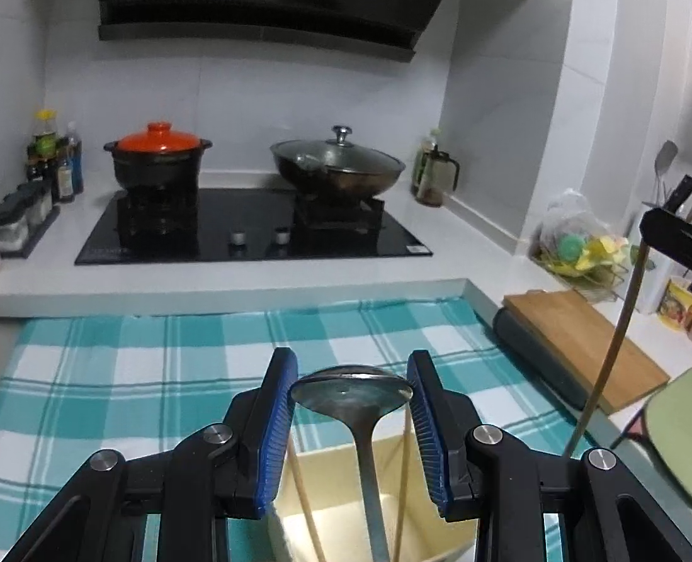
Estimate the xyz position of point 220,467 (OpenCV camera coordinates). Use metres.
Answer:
(-0.028, 0.042, 0.076)

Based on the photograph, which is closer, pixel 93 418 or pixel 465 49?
pixel 93 418

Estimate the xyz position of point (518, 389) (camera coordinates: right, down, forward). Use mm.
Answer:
(288, 184, 590)

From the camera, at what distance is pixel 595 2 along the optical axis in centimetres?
62.8

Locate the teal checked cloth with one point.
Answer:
(133, 348)

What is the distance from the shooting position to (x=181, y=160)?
28.54 inches

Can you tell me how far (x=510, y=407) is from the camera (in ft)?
1.796

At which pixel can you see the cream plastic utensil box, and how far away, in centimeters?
(347, 561), 32.1 centimeters

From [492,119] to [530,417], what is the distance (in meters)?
0.807

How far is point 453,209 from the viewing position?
116.8cm

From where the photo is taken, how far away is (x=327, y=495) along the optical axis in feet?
1.160

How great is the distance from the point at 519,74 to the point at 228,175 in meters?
0.868

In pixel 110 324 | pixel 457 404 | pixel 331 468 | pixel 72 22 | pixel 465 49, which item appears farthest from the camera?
pixel 465 49

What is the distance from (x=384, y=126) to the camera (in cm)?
116.9

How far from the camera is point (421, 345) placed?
0.664 meters

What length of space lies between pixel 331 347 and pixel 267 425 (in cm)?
54.0

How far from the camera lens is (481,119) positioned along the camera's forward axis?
1014 mm

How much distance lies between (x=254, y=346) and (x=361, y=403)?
20.29 inches

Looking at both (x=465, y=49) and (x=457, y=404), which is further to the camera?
(x=465, y=49)
